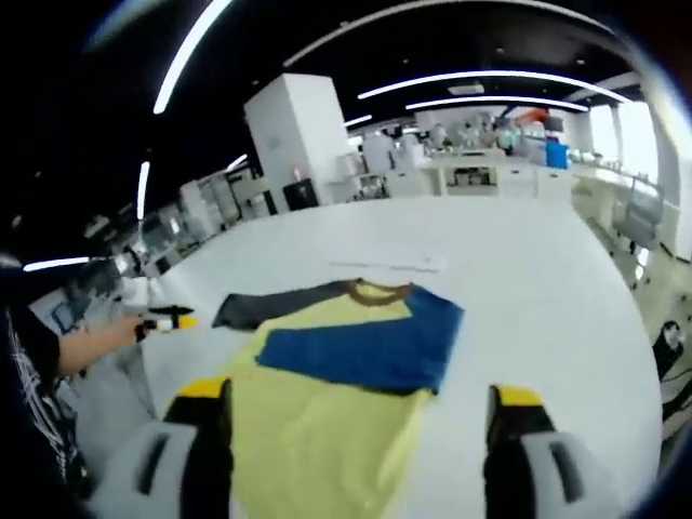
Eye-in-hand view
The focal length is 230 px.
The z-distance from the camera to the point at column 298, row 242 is 0.84 m.
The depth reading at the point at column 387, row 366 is 0.28 m.
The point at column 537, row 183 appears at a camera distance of 1.48 m.
